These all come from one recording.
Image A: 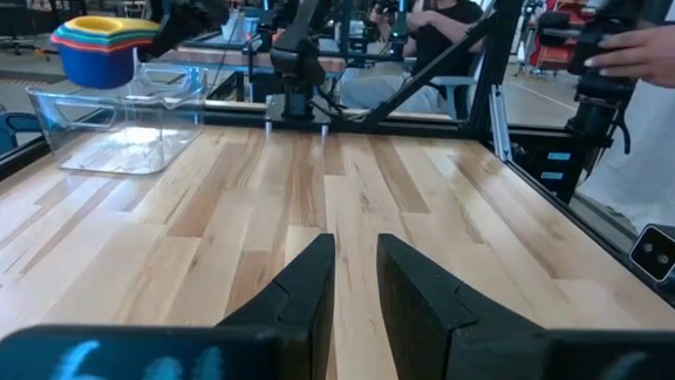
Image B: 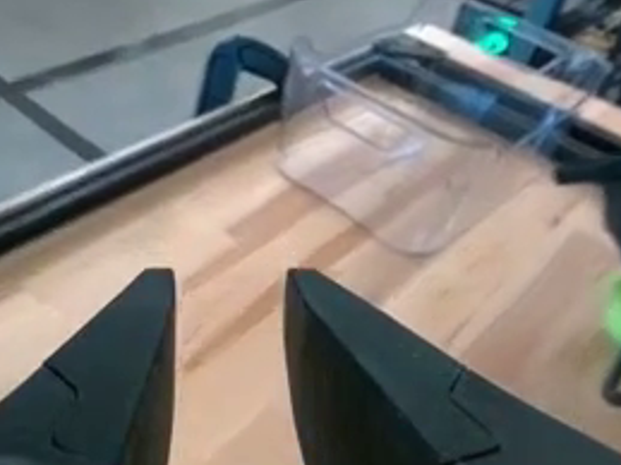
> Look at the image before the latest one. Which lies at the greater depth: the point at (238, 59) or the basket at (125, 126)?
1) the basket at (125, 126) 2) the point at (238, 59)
2
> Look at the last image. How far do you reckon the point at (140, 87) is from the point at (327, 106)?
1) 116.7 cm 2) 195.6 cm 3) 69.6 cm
2
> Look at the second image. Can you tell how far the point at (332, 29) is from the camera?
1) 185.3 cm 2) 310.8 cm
2
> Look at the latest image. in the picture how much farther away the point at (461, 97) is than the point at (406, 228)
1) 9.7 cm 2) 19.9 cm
2
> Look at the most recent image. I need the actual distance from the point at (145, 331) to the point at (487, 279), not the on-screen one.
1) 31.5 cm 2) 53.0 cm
2
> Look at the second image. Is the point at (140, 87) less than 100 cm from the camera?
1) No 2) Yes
1
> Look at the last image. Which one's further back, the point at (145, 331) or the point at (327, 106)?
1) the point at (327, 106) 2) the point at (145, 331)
1
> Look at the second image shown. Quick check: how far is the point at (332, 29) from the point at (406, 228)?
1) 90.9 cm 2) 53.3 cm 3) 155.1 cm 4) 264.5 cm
4
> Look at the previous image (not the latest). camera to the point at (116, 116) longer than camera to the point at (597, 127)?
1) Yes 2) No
2
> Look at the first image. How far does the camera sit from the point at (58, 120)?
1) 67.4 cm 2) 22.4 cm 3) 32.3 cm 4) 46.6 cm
4
